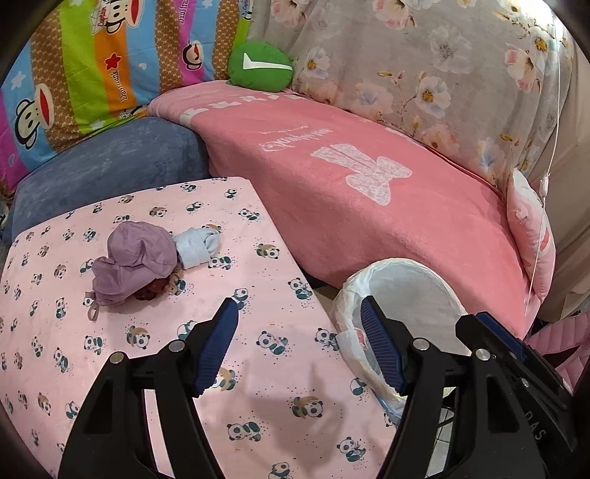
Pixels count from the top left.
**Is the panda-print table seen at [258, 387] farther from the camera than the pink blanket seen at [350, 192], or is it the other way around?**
That's the pink blanket.

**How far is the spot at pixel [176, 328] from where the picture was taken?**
23.2 cm from the camera.

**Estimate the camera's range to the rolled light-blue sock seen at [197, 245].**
Maybe 28.1 cm.

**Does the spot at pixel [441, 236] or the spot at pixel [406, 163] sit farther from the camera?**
The farther one is the spot at pixel [406, 163].

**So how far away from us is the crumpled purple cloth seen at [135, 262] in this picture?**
Roughly 20.8 cm.

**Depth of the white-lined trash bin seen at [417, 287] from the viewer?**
Approximately 39.2 cm.

